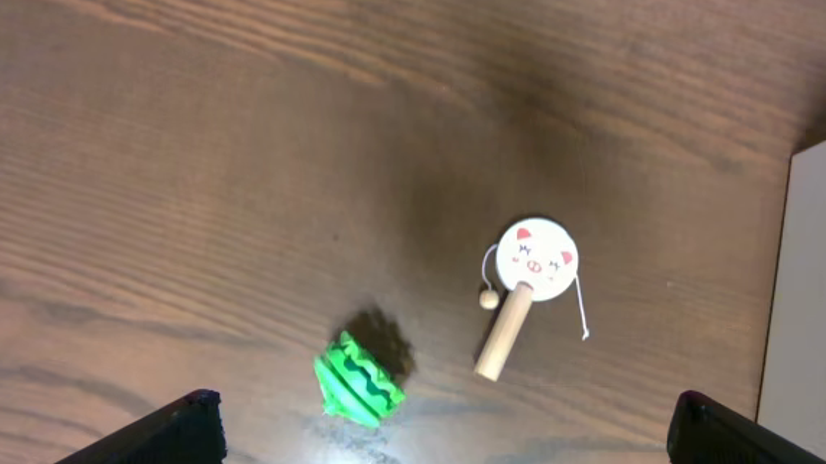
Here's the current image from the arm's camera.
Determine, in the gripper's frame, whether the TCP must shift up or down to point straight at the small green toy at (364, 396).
The gripper should go down.
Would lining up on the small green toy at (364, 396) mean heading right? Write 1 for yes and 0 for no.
0
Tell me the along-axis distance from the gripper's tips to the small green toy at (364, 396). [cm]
11.2 cm more.
